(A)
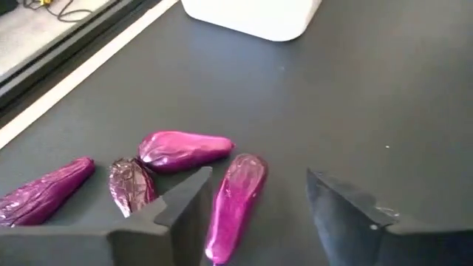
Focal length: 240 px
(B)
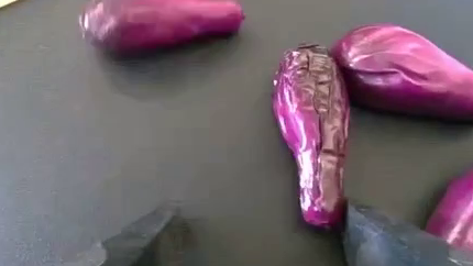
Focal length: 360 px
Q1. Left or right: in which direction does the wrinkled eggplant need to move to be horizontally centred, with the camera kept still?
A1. Left.

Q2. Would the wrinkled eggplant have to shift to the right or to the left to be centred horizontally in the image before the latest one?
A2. Right.

